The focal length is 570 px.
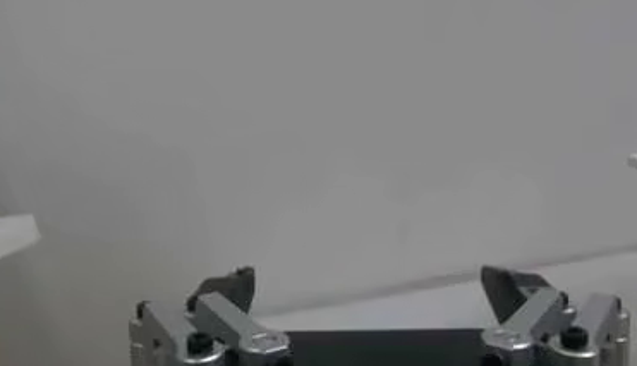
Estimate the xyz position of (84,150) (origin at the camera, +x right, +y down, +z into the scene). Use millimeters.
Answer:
(-267, -38, 654)

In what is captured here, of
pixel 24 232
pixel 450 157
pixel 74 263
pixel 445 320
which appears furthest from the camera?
pixel 74 263

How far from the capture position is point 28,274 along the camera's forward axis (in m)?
0.700

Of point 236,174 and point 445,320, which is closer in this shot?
point 445,320

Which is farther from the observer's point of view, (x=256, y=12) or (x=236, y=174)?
(x=236, y=174)

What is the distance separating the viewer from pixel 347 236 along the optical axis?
658mm

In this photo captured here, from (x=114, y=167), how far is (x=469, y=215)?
1.347ft

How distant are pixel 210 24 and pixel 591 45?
41.0cm

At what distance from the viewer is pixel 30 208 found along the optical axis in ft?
2.223

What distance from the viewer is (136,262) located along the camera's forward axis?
685 mm

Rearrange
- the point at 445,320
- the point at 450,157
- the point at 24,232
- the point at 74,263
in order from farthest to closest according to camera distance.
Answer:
1. the point at 74,263
2. the point at 450,157
3. the point at 445,320
4. the point at 24,232

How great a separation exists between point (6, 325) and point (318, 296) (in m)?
0.391

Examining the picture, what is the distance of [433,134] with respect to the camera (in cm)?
62.0

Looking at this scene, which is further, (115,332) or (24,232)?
(115,332)

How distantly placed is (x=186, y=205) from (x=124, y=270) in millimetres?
114

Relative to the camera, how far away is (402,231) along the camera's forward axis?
0.651 metres

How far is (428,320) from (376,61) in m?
0.277

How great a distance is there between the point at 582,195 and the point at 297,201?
322mm

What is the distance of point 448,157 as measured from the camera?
0.625 m

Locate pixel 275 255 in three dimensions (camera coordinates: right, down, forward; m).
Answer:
(-0.049, 0.083, 0.670)

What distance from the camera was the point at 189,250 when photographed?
676 mm

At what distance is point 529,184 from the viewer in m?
0.626

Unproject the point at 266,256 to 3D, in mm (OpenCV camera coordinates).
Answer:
(-60, 85, 672)
